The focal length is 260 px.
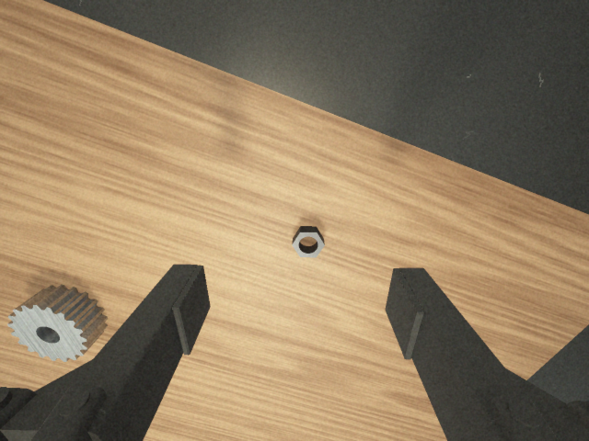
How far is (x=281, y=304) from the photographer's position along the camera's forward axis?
0.580 feet

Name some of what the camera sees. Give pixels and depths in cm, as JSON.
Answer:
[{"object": "gear", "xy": [61, 316], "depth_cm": 16.2}, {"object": "nut", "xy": [308, 249], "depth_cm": 15.4}]

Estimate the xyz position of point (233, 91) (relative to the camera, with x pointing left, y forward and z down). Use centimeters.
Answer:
(2.9, 12.6, -6.2)

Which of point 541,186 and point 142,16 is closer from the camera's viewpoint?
point 142,16

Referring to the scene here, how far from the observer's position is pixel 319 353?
194mm

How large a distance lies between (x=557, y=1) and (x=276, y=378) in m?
0.27

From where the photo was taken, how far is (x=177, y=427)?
0.786 feet

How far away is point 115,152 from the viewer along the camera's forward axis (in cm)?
14.0

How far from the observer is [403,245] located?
0.509ft

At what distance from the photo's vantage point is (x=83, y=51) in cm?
12.1

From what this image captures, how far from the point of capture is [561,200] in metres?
0.14

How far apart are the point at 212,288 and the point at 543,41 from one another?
211 mm

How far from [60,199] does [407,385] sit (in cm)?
26.9

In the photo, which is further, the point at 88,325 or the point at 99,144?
the point at 88,325

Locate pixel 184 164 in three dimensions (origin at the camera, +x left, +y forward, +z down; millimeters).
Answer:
(59, 141, -30)

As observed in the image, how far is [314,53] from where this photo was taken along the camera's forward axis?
11.8 centimetres

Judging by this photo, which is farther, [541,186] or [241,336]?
[241,336]

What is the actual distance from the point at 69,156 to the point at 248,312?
0.454 feet
